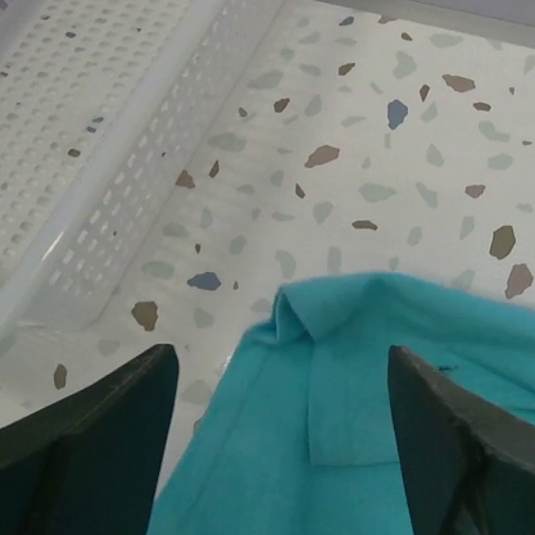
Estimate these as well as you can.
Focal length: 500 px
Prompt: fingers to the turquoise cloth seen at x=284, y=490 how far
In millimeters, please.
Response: 123 millimeters

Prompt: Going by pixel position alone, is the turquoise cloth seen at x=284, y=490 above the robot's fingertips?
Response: No

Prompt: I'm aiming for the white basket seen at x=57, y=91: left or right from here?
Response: Left

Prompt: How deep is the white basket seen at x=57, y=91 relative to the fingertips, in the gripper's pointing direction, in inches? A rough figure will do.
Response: 10 inches

